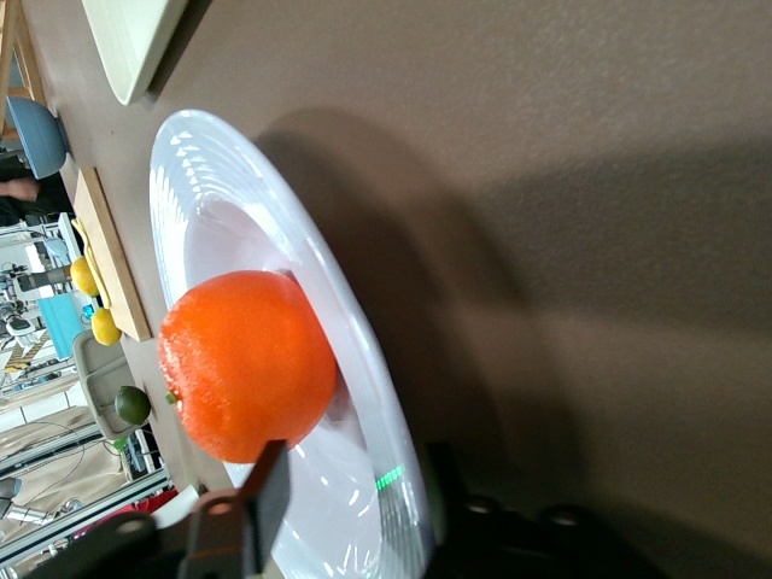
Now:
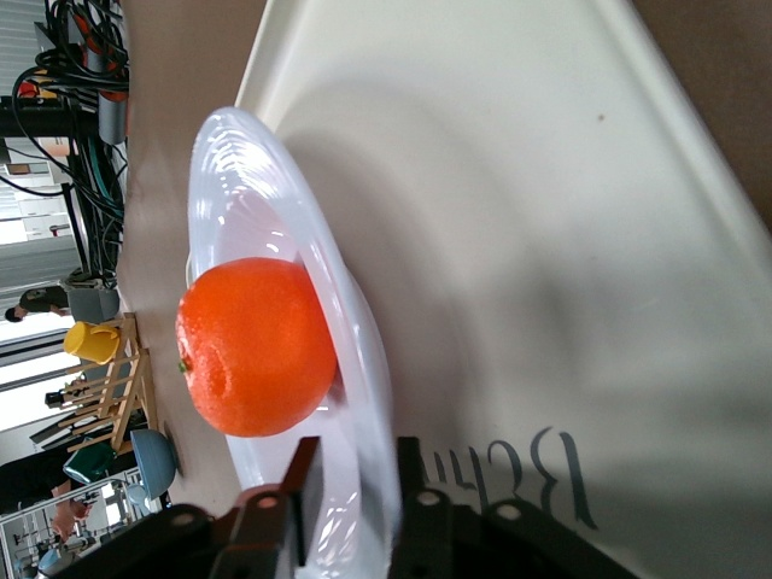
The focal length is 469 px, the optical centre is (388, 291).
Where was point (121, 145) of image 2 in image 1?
out of view
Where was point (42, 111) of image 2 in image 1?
out of view
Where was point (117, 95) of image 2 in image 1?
out of view
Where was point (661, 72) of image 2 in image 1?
out of view
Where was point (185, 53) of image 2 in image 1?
out of view
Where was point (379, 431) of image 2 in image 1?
moved
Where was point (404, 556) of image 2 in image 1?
on the gripper
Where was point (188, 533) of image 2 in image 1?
on the gripper
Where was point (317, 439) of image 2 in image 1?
on the gripper
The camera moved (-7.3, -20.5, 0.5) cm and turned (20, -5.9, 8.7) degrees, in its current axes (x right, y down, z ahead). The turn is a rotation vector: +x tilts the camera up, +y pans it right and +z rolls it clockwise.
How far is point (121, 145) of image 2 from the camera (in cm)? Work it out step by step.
Match in image 1: out of view, so can't triangulate
Depth by eye: about 66.4 cm
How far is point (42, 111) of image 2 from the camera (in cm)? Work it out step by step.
Match in image 1: out of view, so can't triangulate
Depth by eye: about 69.0 cm
